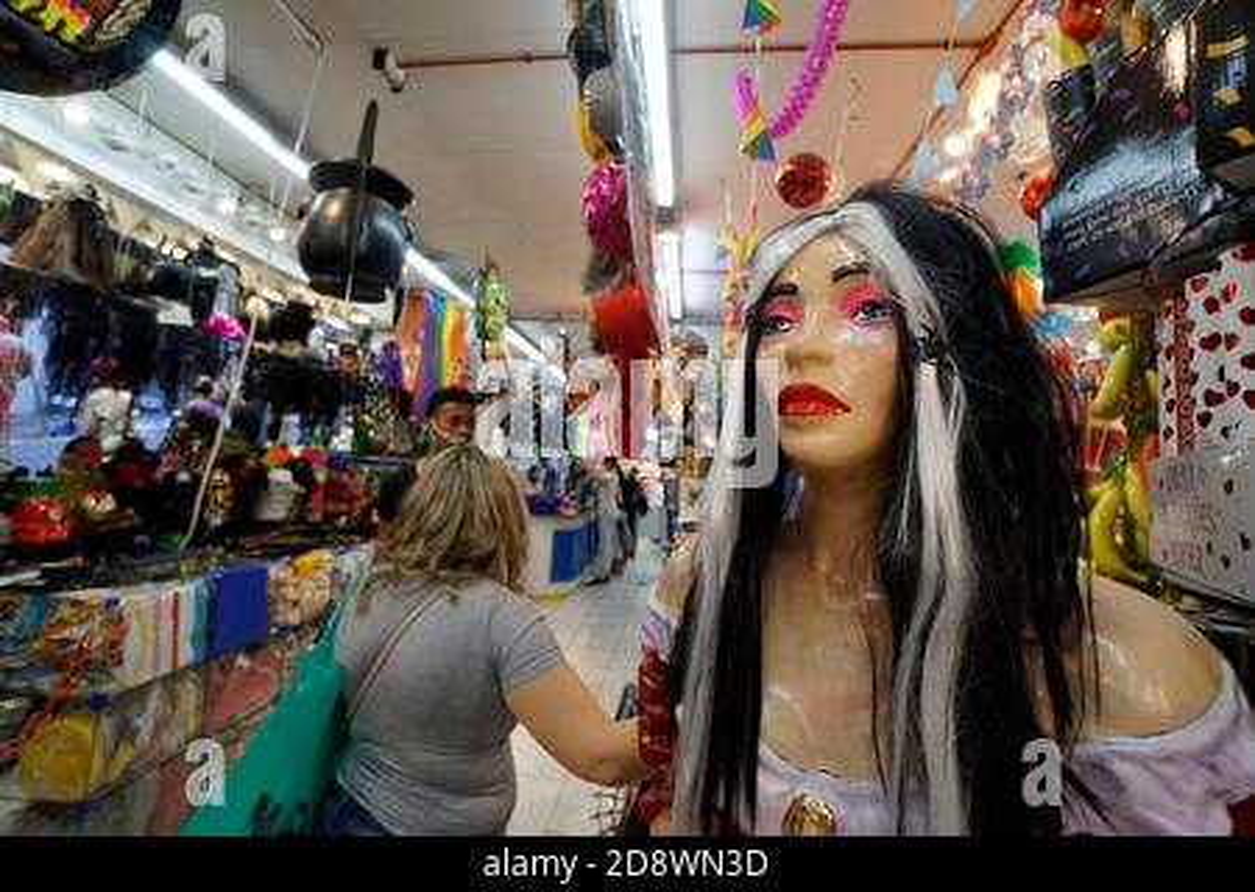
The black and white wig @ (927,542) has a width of 41 centimetres.
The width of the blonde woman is 51 centimetres.
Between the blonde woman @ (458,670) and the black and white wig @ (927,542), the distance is 79 centimetres.
